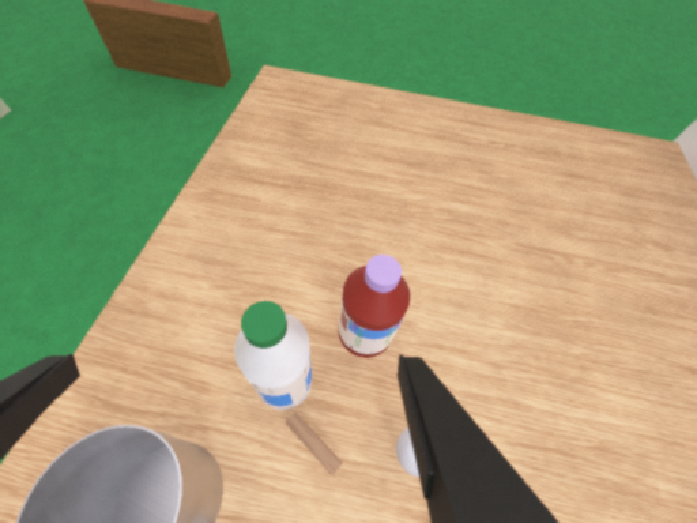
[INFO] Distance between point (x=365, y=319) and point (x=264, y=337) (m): 0.11 meters
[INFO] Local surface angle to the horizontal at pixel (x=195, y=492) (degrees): 90°
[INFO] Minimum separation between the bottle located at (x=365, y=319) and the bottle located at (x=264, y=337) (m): 0.05 meters
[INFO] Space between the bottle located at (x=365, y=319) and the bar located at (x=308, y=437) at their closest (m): 0.09 meters
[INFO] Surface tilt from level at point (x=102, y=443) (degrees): 90°
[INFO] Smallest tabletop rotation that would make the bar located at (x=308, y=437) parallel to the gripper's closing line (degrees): 43°
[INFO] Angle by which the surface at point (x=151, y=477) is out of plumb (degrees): 90°
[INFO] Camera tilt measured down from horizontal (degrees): 57°
